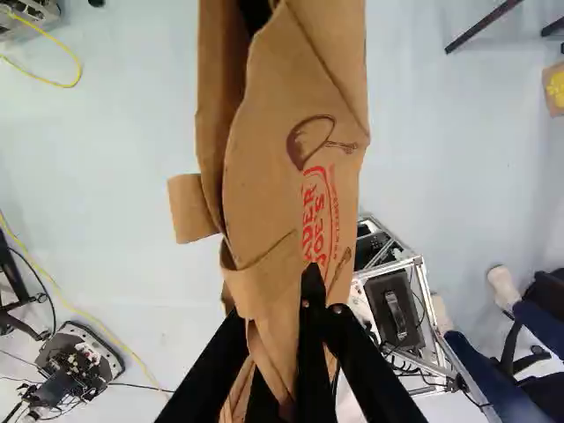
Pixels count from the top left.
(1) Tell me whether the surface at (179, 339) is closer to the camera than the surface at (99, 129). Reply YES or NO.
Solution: NO
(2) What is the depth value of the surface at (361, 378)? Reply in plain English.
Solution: The depth of the surface at (361, 378) is 9.6 cm.
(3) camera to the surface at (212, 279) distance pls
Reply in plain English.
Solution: The depth of the surface at (212, 279) is 131.7 cm.
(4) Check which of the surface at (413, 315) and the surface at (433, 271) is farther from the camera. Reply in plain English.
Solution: Seen from the camera, of the surface at (413, 315) and the surface at (433, 271) the further one is the surface at (433, 271).
